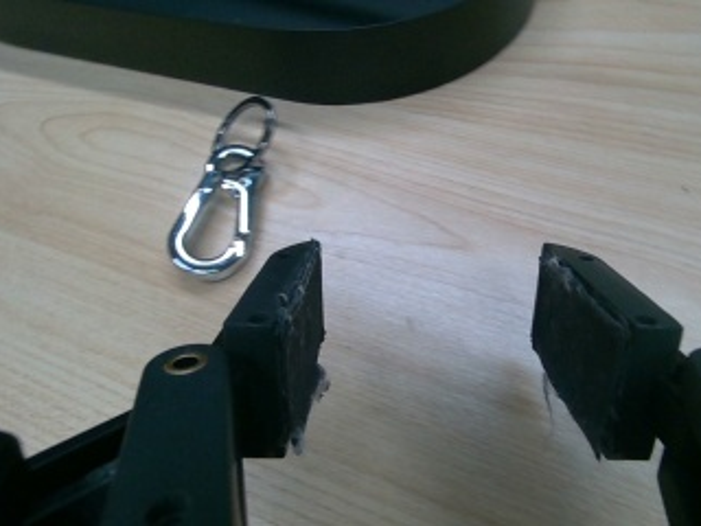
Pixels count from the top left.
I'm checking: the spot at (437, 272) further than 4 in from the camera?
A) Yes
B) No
A
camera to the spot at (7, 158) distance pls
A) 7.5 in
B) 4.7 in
A
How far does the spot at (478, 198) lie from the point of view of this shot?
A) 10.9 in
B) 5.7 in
B
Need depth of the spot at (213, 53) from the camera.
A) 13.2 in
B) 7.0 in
B
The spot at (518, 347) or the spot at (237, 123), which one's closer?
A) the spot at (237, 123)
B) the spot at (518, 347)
B
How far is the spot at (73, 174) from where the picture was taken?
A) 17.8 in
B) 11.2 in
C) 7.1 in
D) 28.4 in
C
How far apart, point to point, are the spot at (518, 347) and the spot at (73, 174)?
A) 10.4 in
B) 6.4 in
B
